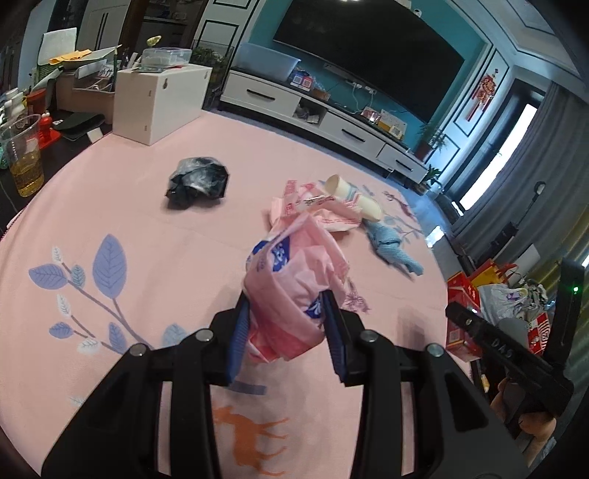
- the surface at <282, 182> observed depth: 369 mm
- range to the surface at <144, 315>: 153 mm
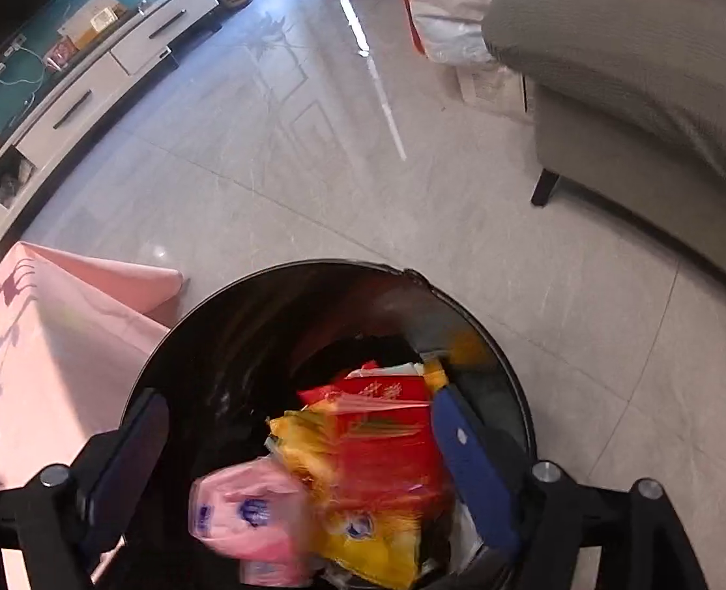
- the surface at <511, 203> observed depth: 722 mm
- range to the surface at <291, 256>: 810 mm
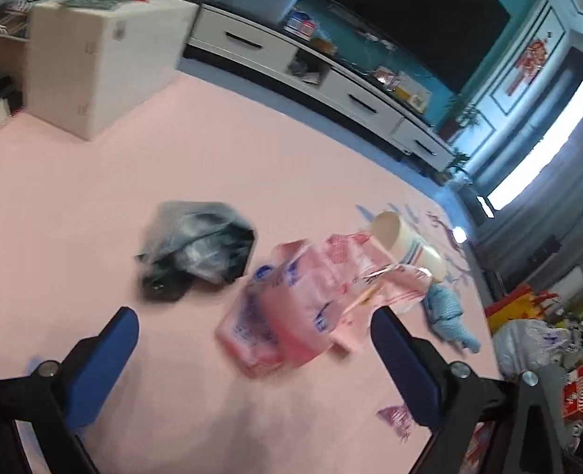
- the surface at <119, 194> observed depth: 193 mm
- range to the surface at <95, 139>: 210 mm
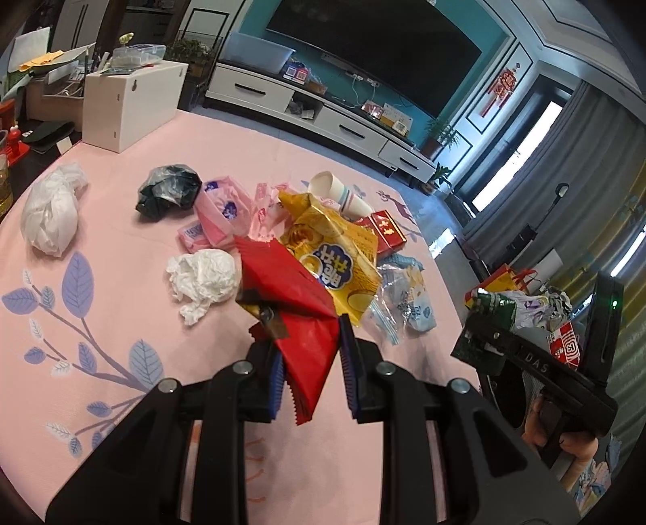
- the surface at <219, 85> observed depth: 1410 mm
- range to the surface at <275, 312>: 101 mm
